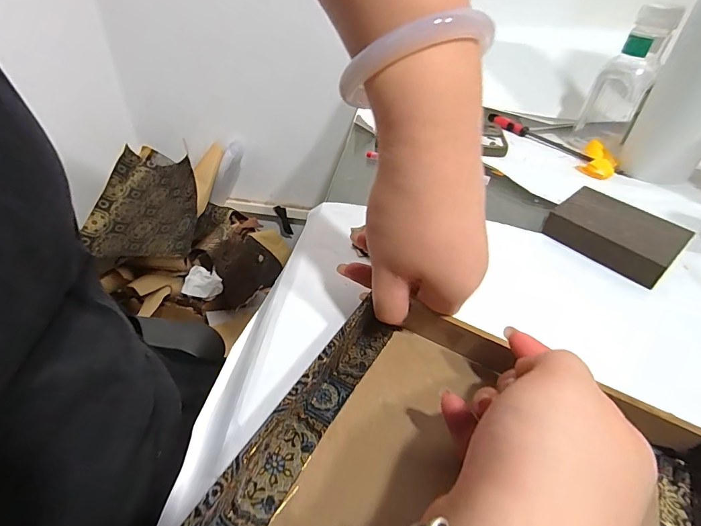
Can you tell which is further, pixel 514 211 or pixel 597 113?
pixel 597 113

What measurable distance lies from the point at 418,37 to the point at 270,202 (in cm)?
80.7

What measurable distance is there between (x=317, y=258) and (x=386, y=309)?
11.4 cm

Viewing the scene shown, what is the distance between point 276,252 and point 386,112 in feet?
2.54

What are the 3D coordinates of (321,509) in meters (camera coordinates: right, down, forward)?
(-0.014, 0.120, 0.195)

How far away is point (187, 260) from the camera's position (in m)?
0.79

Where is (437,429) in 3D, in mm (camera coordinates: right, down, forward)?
(49, 95, 231)

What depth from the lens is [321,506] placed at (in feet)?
0.64

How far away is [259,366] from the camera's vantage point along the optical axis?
0.26 m

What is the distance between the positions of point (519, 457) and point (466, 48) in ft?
0.59

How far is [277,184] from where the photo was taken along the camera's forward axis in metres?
0.96

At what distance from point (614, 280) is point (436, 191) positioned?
0.24 metres

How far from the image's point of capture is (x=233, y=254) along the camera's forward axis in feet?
2.73

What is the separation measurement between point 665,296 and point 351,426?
28.7 centimetres

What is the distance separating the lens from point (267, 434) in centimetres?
19.7

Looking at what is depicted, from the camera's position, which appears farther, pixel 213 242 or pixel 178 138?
pixel 178 138

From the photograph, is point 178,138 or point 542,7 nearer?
point 542,7

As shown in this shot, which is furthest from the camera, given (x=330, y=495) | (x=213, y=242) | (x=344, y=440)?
(x=213, y=242)

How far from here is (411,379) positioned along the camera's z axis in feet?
0.83

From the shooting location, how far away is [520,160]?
0.51m

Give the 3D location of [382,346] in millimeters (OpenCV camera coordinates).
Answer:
(21, 57, 272)

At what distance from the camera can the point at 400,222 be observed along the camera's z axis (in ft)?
0.71

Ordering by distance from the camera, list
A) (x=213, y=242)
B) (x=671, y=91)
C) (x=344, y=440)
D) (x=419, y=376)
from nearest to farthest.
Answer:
(x=344, y=440) → (x=419, y=376) → (x=671, y=91) → (x=213, y=242)
